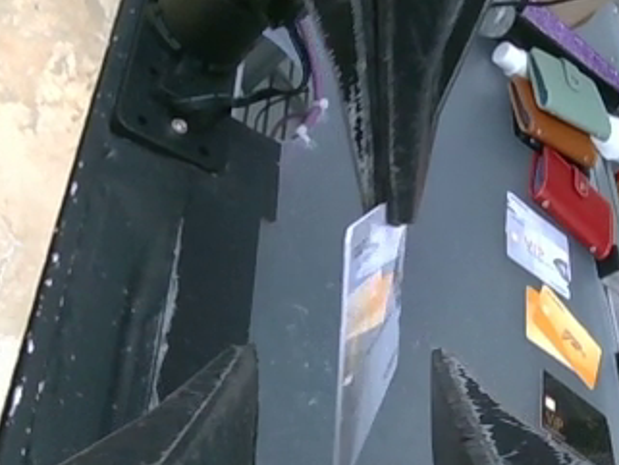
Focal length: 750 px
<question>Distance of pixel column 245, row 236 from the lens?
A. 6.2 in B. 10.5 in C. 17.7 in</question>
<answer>C</answer>
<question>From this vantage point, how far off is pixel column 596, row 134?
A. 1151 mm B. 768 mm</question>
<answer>B</answer>
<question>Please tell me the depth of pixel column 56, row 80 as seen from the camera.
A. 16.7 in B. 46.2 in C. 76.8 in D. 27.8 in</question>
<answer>A</answer>
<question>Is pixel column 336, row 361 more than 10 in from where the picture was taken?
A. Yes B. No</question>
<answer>A</answer>
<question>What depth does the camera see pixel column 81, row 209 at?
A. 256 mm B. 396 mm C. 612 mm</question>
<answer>B</answer>
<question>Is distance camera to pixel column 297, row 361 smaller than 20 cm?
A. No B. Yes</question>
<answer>A</answer>
